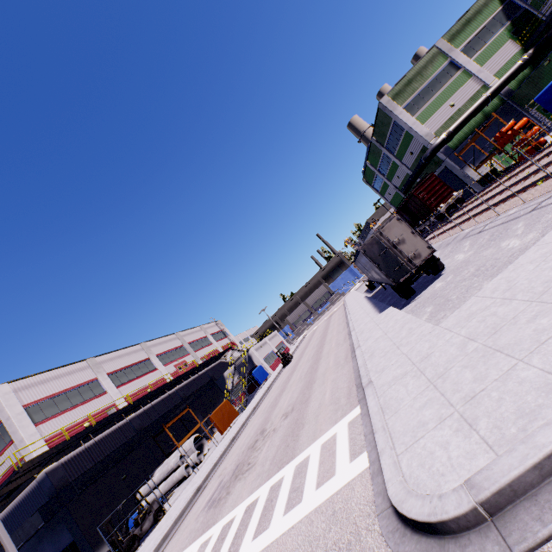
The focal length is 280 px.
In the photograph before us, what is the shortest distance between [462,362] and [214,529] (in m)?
9.40

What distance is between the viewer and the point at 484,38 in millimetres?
29766

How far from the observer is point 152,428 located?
27.4m

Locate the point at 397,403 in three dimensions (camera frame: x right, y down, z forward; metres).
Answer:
(2.70, 2.83, 6.14)

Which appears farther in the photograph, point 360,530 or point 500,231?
point 500,231

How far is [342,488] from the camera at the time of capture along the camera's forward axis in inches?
220

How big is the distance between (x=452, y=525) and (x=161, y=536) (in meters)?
14.2

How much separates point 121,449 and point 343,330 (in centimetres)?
2161

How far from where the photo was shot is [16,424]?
67.4 feet

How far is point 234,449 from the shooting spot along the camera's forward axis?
56.6 feet

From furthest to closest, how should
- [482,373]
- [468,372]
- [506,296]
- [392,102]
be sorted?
1. [392,102]
2. [506,296]
3. [468,372]
4. [482,373]

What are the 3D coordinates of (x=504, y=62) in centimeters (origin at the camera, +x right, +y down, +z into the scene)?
(2418, -2254, 2914)

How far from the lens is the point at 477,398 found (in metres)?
4.36

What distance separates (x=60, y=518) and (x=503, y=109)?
175 ft

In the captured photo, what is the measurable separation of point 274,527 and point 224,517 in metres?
3.96

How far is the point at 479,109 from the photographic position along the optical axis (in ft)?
93.2

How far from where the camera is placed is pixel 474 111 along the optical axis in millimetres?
28406

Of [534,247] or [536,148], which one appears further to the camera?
[536,148]

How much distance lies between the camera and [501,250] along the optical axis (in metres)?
10.6

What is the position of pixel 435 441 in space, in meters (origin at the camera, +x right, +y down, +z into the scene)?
(2.49, 2.57, 4.29)

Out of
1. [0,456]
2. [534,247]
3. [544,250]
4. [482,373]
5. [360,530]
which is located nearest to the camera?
[360,530]

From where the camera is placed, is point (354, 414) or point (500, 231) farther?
point (500, 231)

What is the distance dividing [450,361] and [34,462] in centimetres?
2407
